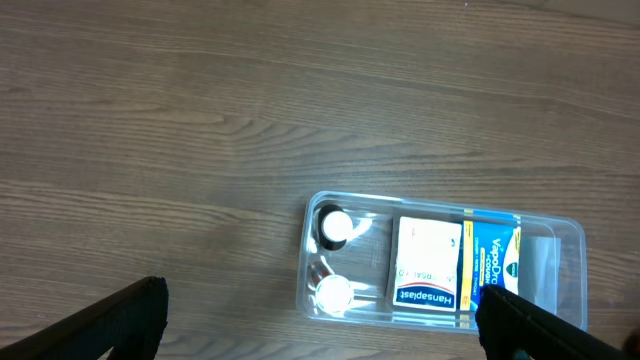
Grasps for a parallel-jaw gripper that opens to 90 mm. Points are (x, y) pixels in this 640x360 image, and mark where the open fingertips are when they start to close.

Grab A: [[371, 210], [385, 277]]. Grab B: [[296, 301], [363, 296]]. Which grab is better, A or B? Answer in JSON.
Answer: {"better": "B", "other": "misses"}

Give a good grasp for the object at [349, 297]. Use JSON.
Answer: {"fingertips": [[307, 308], [351, 269]]}

